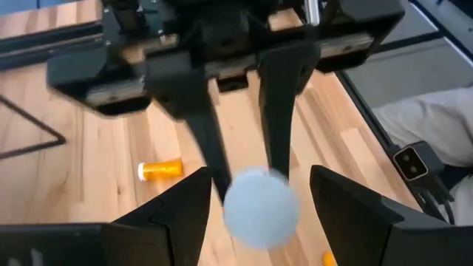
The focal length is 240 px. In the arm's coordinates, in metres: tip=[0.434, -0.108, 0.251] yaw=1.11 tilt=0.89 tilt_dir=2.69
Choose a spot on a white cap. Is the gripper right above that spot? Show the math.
White cap: at (142, 165)
Spot straight below the gripper: (250, 244)
Error right in the image ≈ -0.159 m
Error up in the image ≈ 0.106 m
Image right, in the arm's axes = (cos(yaw), sin(yaw)) = (cos(1.11), sin(1.11)) = (0.445, 0.896)
Image up, in the arm's axes = (-sin(yaw), cos(yaw)) = (-0.896, 0.445)
Move = error right × image right + error up × image up = -0.159 × (0.445, 0.896) + 0.106 × (-0.896, 0.445) = (-0.166, -0.095) m
Target = tip + move = (0.434, -0.108) + (-0.166, -0.095) = (0.268, -0.203) m
Distance to move = √((-0.166)² + (-0.095)²) = 0.191 m
Lined up (within 0.02 m)? 0.191 ≥ 0.02, so no
